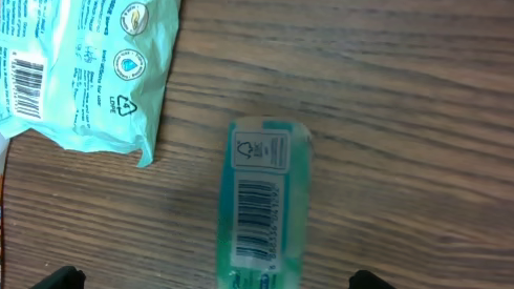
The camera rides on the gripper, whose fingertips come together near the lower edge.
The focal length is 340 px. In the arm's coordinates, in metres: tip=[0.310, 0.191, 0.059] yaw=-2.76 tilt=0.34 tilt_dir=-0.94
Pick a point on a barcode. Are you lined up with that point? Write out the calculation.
Barcode: at (256, 241)
Going straight down, the gripper lands at: (229, 260)
Gap right in the image: about 0.008 m
Gap up in the image: about 0.007 m
Image right, in the arm's axes = (cos(yaw), sin(yaw)) = (cos(-2.76), sin(-2.76)) = (-0.928, -0.372)
Image up, in the arm's axes = (-sin(yaw), cos(yaw)) = (0.372, -0.928)
Move = gap right * image right + gap up * image up = 0.008 * (-0.928, -0.372) + 0.007 * (0.372, -0.928) = (-0.005, -0.009) m
Goal = tip + move = (0.310, 0.191) + (-0.005, -0.009) = (0.305, 0.182) m
Length of the move = sqrt((-0.005)^2 + (-0.009)^2) = 0.010 m
Lined up (within 0.02 m)? 0.010 < 0.02, so yes
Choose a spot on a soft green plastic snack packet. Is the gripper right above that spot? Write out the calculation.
Soft green plastic snack packet: at (88, 24)
Going straight down, the gripper lands at: (229, 260)
Gap right in the image: about -0.059 m
Gap up in the image: about 0.085 m
Image right, in the arm's axes = (cos(yaw), sin(yaw)) = (cos(-2.76), sin(-2.76)) = (-0.928, -0.372)
Image up, in the arm's axes = (-sin(yaw), cos(yaw)) = (0.372, -0.928)
Move = gap right * image right + gap up * image up = -0.059 * (-0.928, -0.372) + 0.085 * (0.372, -0.928) = (0.086, -0.057) m
Goal = tip + move = (0.310, 0.191) + (0.086, -0.057) = (0.396, 0.134) m
Length of the move = sqrt(0.086^2 + (-0.057)^2) = 0.103 m
Lined up (within 0.02 m)? 0.103 >= 0.02, so no
